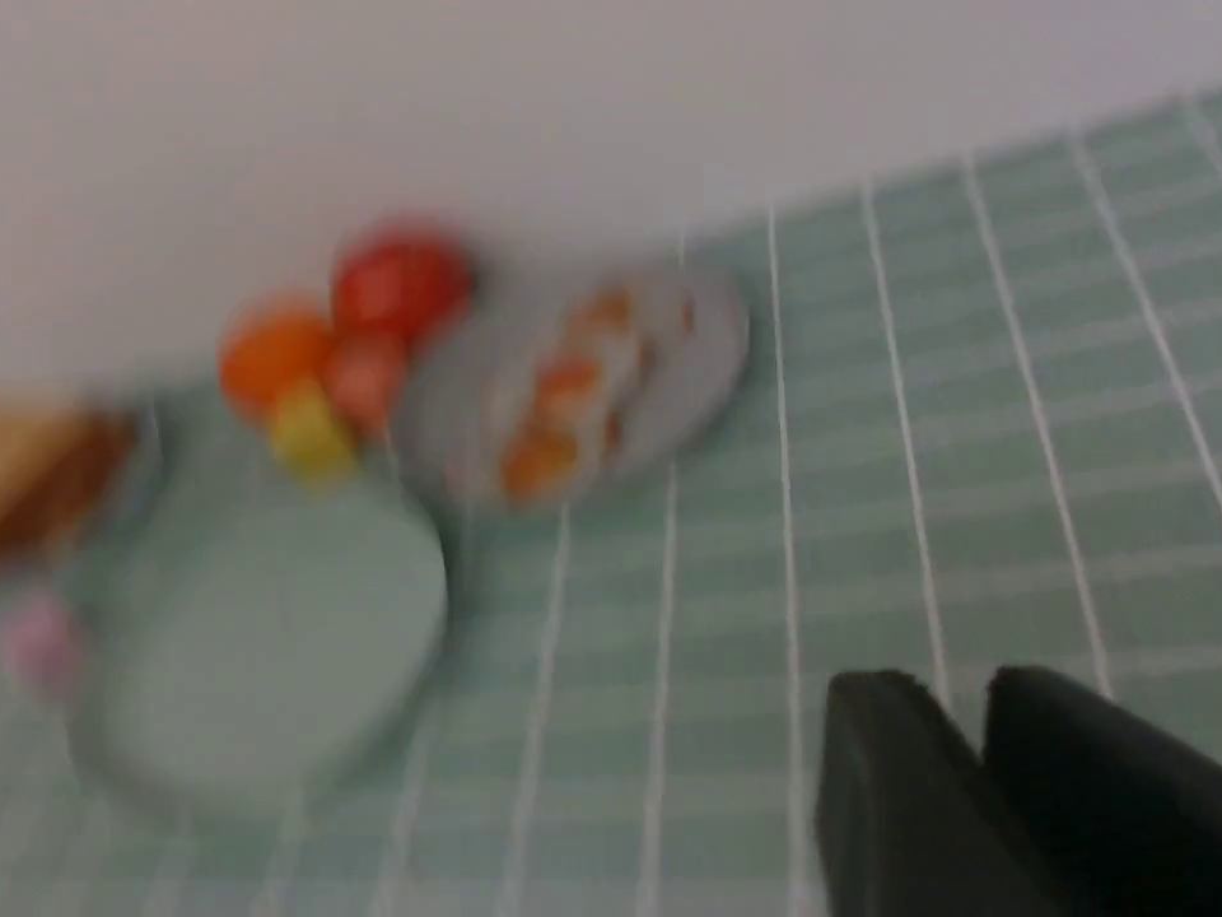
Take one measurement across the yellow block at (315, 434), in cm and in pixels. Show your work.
Physical size ≈ 3.8 cm
Edge pixels: (277, 460), (339, 419)
Size in pixels = √((339 − 277)² + (460 − 419)²) = 74 px
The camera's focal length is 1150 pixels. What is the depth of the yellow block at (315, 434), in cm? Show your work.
Depth = focal length × physical size / size in pixels = 1150 × 3.8 / 74 = 59.1 cm
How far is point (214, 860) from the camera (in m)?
0.457
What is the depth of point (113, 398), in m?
0.781
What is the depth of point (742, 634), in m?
0.432
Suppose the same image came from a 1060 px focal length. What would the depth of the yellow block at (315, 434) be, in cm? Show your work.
Depth = focal length × physical size / size in pixels = 1060 × 3.8 / 74 = 54.4 cm
